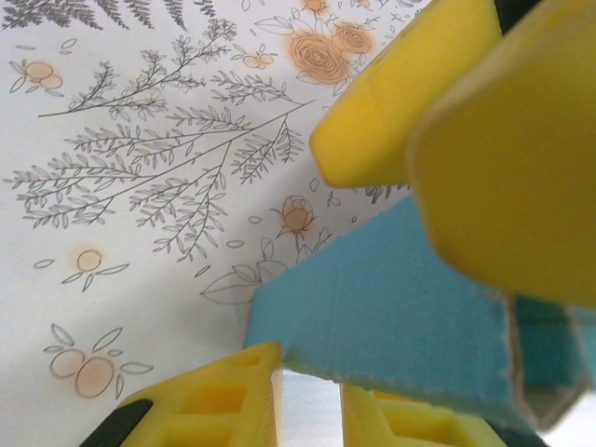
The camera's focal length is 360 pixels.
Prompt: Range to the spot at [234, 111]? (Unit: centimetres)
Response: about 19.3 cm

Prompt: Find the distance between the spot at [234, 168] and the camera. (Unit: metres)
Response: about 0.178 m

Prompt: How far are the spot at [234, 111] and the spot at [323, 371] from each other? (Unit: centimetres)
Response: about 15.5 cm

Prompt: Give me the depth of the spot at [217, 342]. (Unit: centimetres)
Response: about 14.2 cm

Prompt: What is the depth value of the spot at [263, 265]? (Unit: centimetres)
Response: about 16.2 cm

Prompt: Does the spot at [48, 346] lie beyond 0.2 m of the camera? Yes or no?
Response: no

